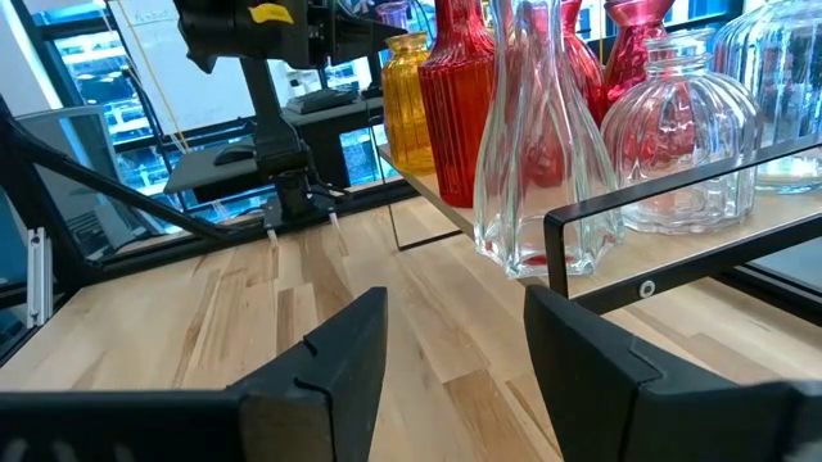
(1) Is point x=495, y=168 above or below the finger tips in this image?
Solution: above
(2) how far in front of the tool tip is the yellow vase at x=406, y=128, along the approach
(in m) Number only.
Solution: 0.269
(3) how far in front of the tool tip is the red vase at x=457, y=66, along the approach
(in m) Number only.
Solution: 0.155
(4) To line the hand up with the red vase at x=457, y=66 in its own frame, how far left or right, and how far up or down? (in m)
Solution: 0.011 right, then 0.061 up
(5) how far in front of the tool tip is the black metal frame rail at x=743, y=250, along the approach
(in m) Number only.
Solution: 0.061
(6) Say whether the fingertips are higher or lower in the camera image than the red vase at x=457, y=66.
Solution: lower
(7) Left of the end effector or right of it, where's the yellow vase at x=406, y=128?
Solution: left
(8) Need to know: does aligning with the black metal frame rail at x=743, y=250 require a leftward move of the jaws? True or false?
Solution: false
